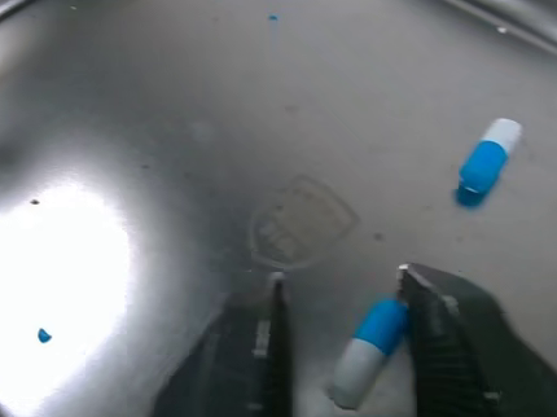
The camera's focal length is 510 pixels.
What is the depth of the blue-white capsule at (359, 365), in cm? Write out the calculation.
True span ≈ 2.3 cm
Opposite edges: (335, 403), (400, 302)
Span in pixels = √((400 - 335)² + (403 - 302)²) = 120 px
Distance = focal length · true span / span in pixels = 510 · 2.3 / 120 = 9.8 cm
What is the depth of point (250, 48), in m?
0.145
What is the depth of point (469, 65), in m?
0.134
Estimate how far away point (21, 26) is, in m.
0.163
